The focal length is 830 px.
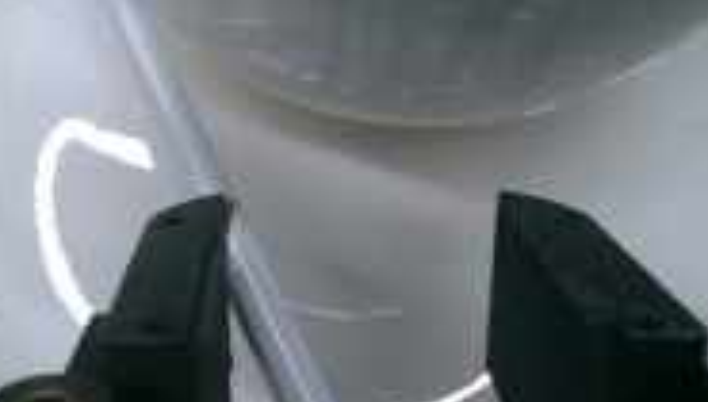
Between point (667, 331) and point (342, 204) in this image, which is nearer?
point (667, 331)

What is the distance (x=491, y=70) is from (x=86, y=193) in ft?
0.256

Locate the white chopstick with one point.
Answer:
(250,262)

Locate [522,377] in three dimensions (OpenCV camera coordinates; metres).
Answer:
(0.018, 0.019, 0.091)

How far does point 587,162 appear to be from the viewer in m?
0.158

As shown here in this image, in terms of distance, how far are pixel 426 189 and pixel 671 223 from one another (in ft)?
0.143

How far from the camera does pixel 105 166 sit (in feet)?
0.484

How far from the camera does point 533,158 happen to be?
0.157m

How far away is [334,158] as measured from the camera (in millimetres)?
152

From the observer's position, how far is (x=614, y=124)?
161 millimetres

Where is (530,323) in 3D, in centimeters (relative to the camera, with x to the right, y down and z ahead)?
(1.8, 1.3, 8.8)

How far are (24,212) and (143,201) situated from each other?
0.067 feet

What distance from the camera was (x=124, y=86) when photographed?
155mm

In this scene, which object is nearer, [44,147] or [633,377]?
[633,377]

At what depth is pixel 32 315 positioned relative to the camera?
5.15 inches

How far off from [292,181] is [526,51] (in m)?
0.061

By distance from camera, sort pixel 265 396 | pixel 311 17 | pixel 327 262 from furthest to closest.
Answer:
pixel 327 262, pixel 265 396, pixel 311 17

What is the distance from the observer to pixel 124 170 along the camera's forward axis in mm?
148
